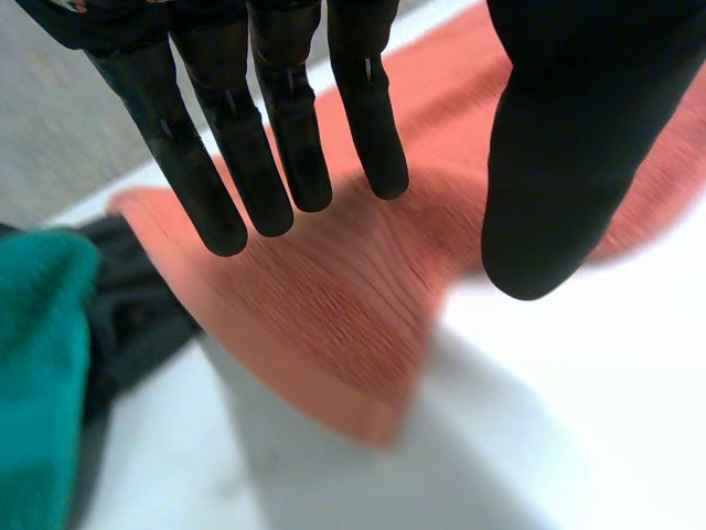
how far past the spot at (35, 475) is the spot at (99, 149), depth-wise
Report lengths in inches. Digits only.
16.1
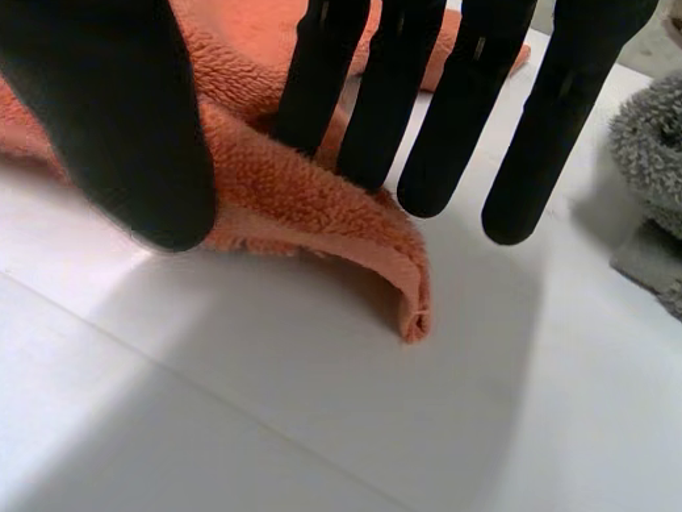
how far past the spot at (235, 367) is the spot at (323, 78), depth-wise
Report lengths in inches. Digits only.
1.0
